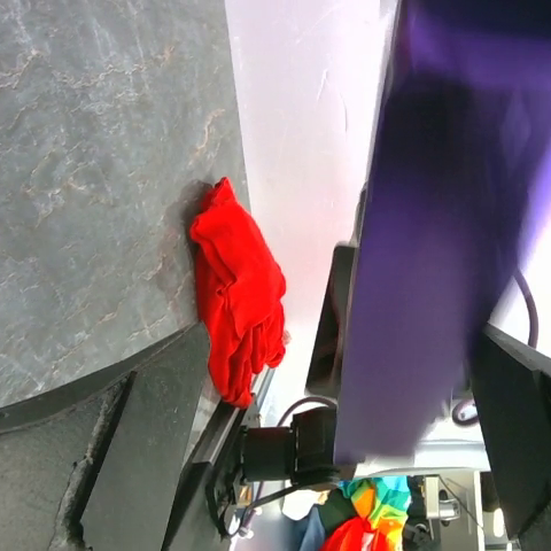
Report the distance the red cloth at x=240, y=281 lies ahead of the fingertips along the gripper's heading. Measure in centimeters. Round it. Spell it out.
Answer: twenty-two centimetres
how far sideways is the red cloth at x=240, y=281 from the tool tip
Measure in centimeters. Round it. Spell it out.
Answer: ten centimetres left
